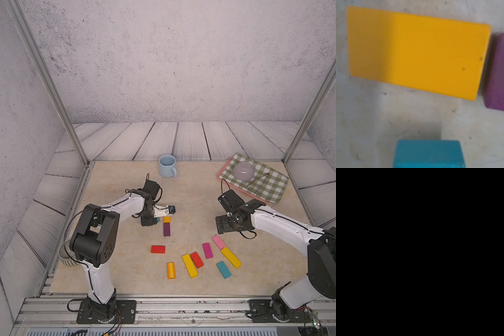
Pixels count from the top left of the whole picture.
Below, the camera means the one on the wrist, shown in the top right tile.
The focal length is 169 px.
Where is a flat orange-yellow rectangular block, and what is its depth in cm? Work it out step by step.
Pixel: (416, 53)
Edges: (347, 43), (484, 63)
Size in the image = √((484 - 347)² + (63 - 43)²) = 138 px
Actual size ≈ 5.9 cm
Distance from the camera = focal length · actual size / size in the image = 169 · 5.9 / 138 = 7.2 cm
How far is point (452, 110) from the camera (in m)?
0.088
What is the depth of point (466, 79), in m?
0.068
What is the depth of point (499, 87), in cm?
6.8
